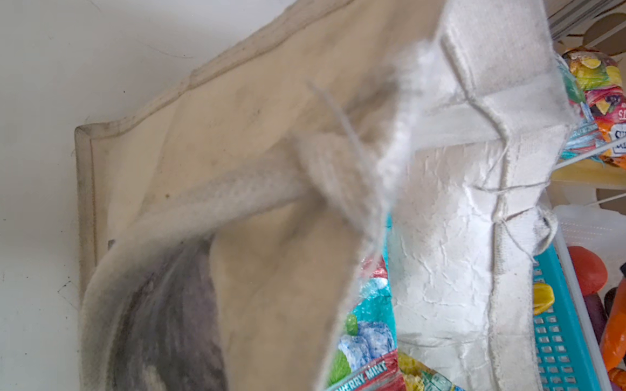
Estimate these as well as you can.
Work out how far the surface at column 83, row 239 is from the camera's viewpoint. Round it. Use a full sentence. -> The camera sees the surface at column 83, row 239 at a depth of 28 centimeters.
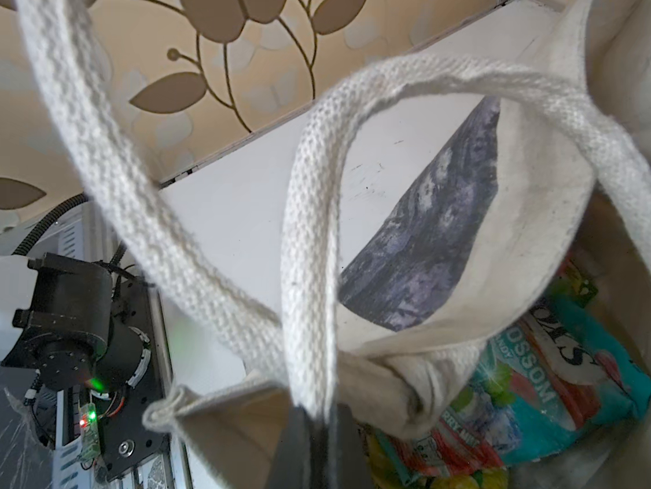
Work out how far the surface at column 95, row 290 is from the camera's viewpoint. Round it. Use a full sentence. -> The camera sees the surface at column 95, row 290 at a depth of 35 centimeters.
